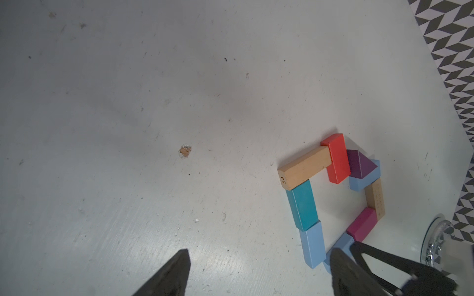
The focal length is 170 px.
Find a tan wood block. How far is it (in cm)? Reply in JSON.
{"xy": [308, 164], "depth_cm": 21.3}
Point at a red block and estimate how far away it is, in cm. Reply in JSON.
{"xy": [338, 170], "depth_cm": 23.8}
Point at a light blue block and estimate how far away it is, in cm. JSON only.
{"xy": [311, 236], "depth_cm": 23.1}
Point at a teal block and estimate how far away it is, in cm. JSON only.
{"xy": [300, 195], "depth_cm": 21.2}
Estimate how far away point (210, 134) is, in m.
0.17
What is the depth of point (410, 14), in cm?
31.0
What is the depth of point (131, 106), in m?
0.14
